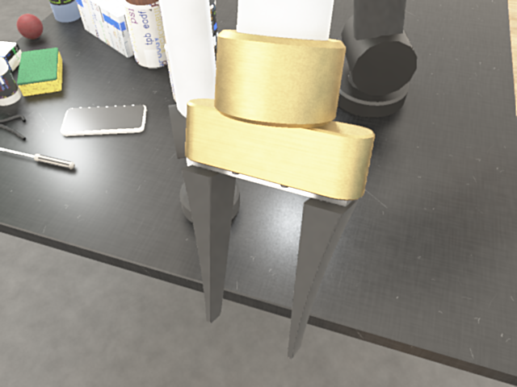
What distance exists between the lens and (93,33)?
1.001 meters

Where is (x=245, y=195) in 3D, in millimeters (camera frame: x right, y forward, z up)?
(-19, 702, -3)

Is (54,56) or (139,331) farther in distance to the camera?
(139,331)

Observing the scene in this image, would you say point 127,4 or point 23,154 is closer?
point 23,154

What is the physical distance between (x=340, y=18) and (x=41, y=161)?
2.376 ft

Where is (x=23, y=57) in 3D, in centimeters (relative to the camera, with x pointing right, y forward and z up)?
(-46.2, 89.2, 26.8)

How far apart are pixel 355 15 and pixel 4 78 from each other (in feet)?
2.043

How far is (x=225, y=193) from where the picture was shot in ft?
1.011

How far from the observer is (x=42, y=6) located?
8.399 ft

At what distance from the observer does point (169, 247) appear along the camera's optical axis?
64.0 cm

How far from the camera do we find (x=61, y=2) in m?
1.005

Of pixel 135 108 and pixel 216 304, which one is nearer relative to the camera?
pixel 216 304

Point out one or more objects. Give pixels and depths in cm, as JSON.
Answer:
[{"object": "phone", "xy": [104, 120], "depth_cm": 80.4}, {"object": "box", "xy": [107, 23], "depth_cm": 92.4}]

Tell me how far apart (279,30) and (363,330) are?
434 millimetres

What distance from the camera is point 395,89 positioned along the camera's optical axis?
0.788 meters

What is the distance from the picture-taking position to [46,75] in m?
0.854

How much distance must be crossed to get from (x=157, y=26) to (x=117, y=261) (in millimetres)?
467

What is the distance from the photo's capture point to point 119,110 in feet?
2.701
